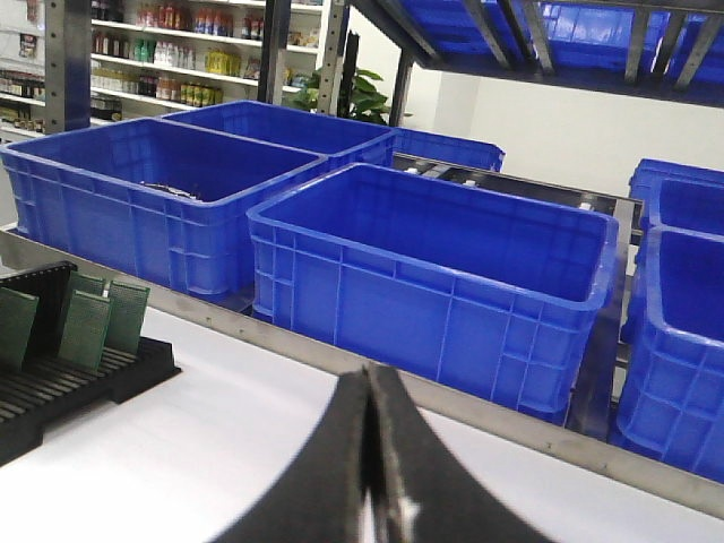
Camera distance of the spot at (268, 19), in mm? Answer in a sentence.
Along the camera's viewing axis, the spot at (268, 19) is 1550 millimeters out.

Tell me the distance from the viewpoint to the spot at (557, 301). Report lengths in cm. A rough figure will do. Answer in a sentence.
The distance between the lens and the spot at (557, 301) is 56 centimeters.

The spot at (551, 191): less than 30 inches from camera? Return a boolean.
False

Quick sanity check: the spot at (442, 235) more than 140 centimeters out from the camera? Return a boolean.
False

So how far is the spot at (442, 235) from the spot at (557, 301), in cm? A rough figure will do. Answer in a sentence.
Between the spot at (442, 235) and the spot at (557, 301), the distance is 37 centimeters.

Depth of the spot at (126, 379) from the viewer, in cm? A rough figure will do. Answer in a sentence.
The range from the camera to the spot at (126, 379) is 59 centimeters.

